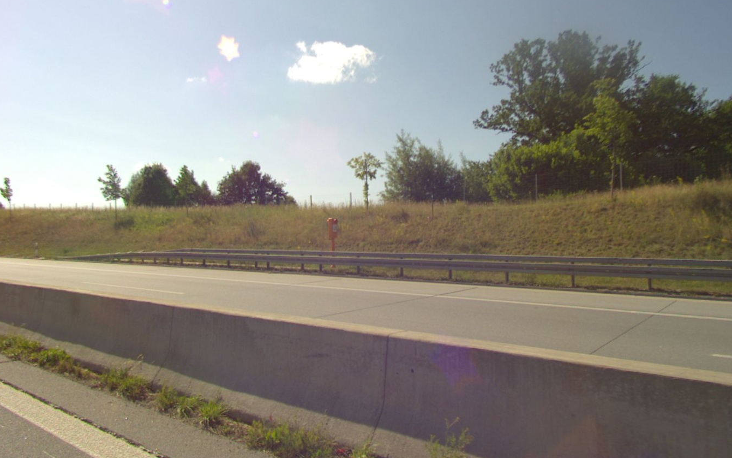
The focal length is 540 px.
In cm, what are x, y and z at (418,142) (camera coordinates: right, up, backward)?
(567, 919, -6057)

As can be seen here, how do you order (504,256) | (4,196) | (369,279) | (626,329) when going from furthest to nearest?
1. (4,196)
2. (369,279)
3. (504,256)
4. (626,329)

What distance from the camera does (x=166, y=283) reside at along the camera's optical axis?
736 inches

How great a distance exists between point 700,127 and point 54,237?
204 feet

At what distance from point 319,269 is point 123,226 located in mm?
28544

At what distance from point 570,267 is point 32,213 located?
73405 mm

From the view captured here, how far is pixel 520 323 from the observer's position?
387 inches

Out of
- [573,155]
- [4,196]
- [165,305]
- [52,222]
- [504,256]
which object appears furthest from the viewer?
[4,196]

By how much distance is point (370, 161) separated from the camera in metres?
30.3

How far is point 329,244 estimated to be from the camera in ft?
89.3

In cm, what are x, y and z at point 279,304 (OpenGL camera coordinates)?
(-203, -172, -1259)

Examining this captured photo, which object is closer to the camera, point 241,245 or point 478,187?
point 241,245

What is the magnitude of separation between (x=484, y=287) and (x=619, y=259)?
16.1 ft

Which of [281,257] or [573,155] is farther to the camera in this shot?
[573,155]

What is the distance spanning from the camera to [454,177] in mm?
57283

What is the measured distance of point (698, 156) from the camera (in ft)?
194

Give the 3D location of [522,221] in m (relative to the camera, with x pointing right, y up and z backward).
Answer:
(6.30, 0.28, -22.82)

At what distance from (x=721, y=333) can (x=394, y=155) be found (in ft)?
167

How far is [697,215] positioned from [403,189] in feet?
127

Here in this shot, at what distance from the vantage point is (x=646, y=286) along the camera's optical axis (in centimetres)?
1579

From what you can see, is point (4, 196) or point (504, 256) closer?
point (504, 256)

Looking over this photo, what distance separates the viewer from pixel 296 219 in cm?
3211

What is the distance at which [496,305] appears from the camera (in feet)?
40.6
